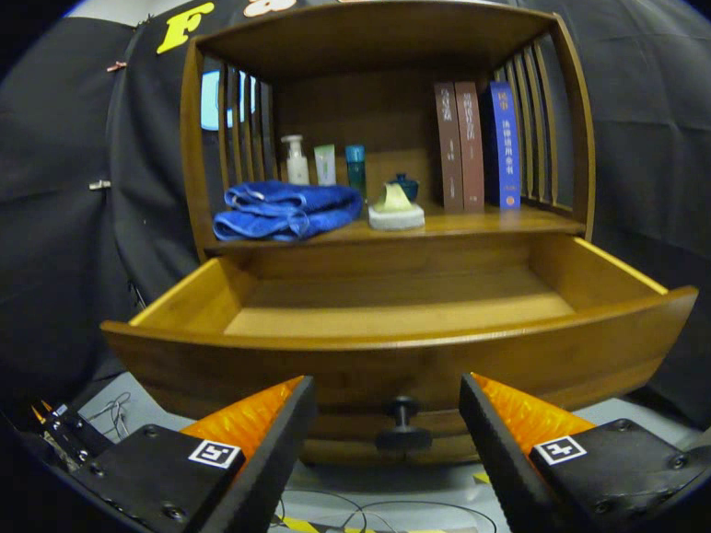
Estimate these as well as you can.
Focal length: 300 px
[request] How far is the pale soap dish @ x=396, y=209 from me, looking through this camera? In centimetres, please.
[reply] Somewhere near 37.2 centimetres.
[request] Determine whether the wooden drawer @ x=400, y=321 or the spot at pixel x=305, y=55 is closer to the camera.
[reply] The wooden drawer @ x=400, y=321.
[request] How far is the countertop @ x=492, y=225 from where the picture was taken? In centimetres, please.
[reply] The countertop @ x=492, y=225 sits about 35.6 centimetres away.
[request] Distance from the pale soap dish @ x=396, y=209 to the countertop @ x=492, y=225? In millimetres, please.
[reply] roughly 126 millimetres
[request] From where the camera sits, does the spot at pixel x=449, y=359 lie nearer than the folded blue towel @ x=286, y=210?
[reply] Yep.
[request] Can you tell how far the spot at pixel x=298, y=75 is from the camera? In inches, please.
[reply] The camera is 21.7 inches from the spot at pixel x=298, y=75.
